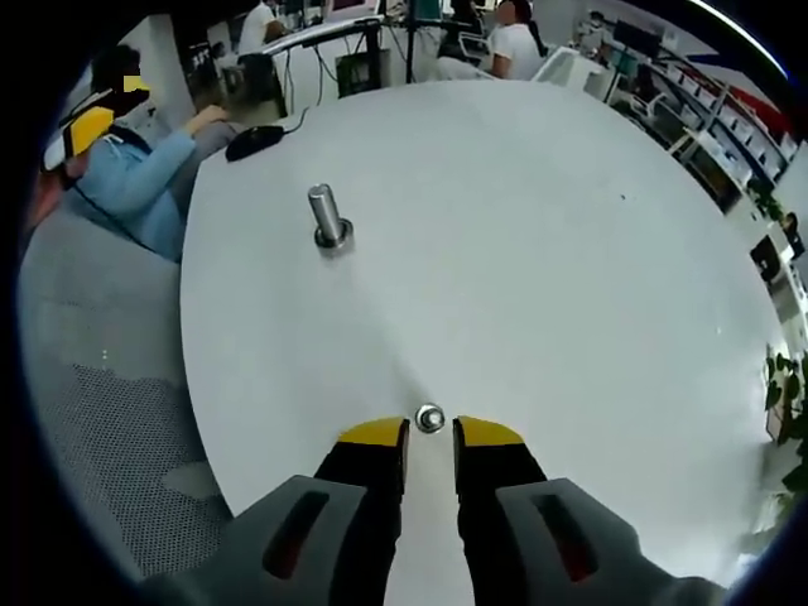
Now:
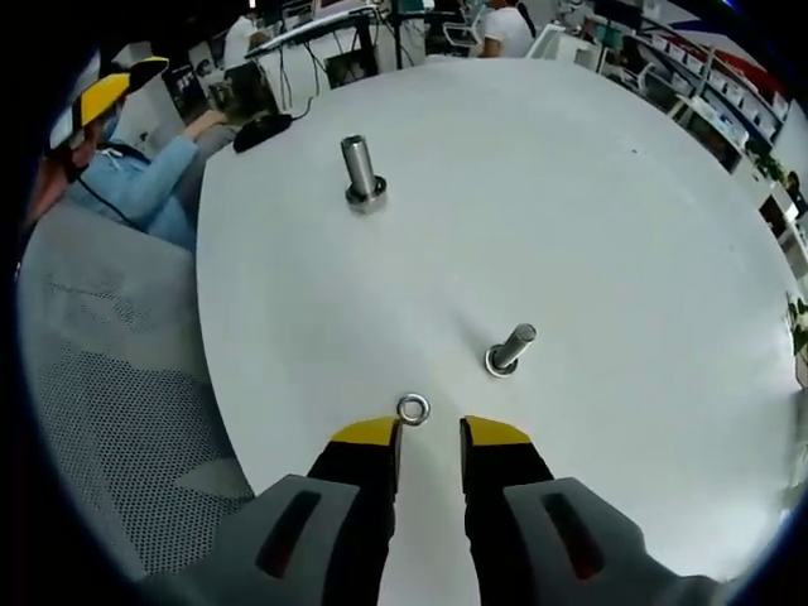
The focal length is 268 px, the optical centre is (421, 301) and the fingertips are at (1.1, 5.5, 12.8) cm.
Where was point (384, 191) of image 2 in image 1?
[351, 234]
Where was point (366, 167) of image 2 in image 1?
[333, 214]
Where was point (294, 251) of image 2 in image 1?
[265, 286]
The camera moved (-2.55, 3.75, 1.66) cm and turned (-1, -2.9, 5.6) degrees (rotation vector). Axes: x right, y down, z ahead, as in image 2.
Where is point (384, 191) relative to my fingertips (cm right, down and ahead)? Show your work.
Match in image 1: (351, 234)
Lens distortion: too large to triangulate
Estimated depth ≈ 20.9 cm
Right of the camera ≈ -3.1 cm
Down from the camera ≈ -9.2 cm
Offset = (right, down, depth) - fingertips = (-3.1, -9.2, 20.9) - (1.1, 5.5, 12.8) = (-4.2, -14.7, 8.1) cm
Would the fingertips close on that exact spot? no
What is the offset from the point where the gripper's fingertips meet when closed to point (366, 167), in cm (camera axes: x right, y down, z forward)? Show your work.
Match in image 1: (333, 214)
Lens distortion: too large to triangulate
Estimated depth ≈ 18.5 cm
Right of the camera ≈ -4.2 cm
Down from the camera ≈ -10.4 cm
Offset = (right, down, depth) - fingertips = (-4.2, -10.4, 18.5) - (1.1, 5.5, 12.8) = (-5.3, -15.9, 5.7) cm
Would the fingertips close on that exact spot? no
